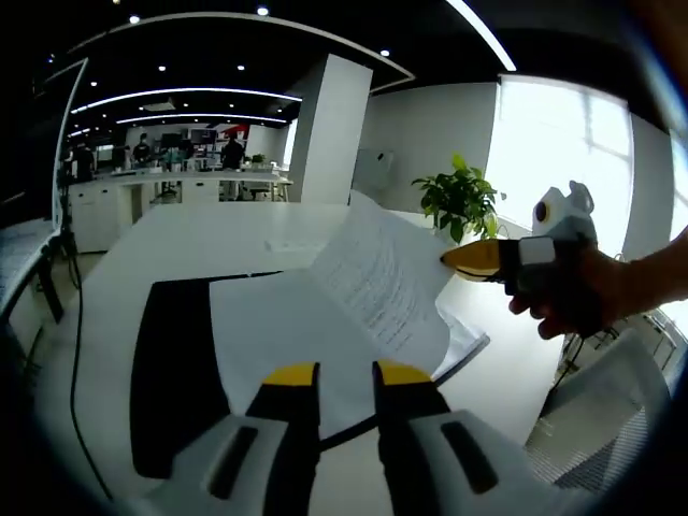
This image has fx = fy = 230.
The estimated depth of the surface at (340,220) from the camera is 88.8 centimetres.
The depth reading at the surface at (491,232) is 84.9 centimetres.
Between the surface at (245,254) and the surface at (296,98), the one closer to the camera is the surface at (245,254).
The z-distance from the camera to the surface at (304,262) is 47.8 centimetres.
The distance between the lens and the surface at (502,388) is 21.1 centimetres.
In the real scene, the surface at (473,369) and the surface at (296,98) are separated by 572.6 centimetres, point to point.
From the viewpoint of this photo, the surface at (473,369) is 24.9 centimetres away.
